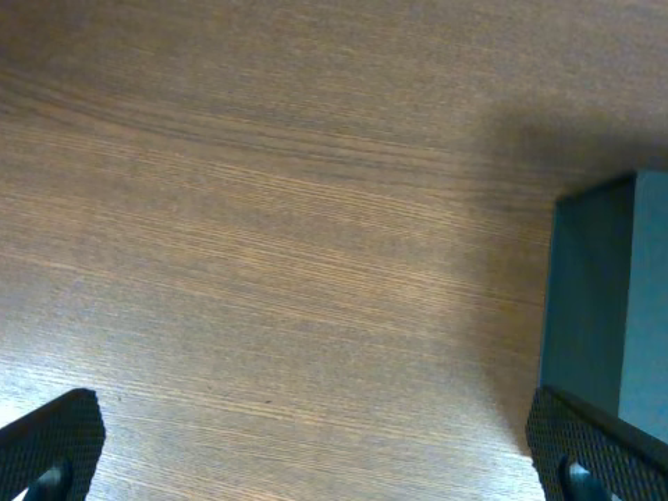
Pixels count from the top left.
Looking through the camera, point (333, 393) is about 30.9 cm away.
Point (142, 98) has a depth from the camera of 32.3 cm.
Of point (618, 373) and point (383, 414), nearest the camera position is point (618, 373).
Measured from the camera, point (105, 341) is 30.6 cm away.
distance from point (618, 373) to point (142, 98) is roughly 34.6 cm
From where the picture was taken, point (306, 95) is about 32.7 cm away.
